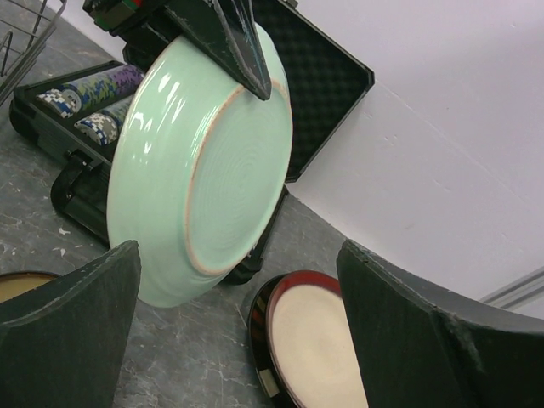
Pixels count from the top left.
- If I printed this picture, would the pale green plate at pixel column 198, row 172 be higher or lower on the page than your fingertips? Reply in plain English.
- The pale green plate at pixel column 198, row 172 is higher in the picture.
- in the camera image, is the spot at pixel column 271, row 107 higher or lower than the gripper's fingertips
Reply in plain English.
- The spot at pixel column 271, row 107 is higher in the camera image.
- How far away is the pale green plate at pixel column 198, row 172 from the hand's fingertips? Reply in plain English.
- The separation between the fingertips and the pale green plate measures 2.1in.
